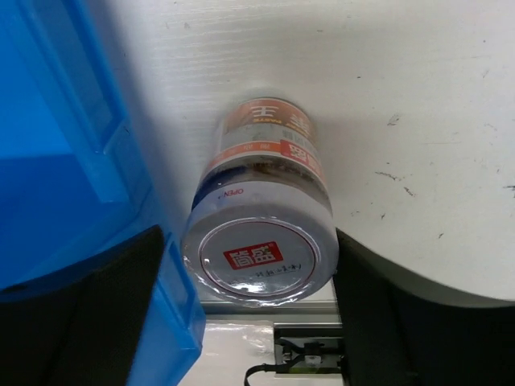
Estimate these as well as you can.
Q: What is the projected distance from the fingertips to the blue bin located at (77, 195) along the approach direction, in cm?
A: Still 2.4 centimeters.
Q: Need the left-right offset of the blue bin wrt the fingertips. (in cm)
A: For the blue bin: 8.9 centimeters left.
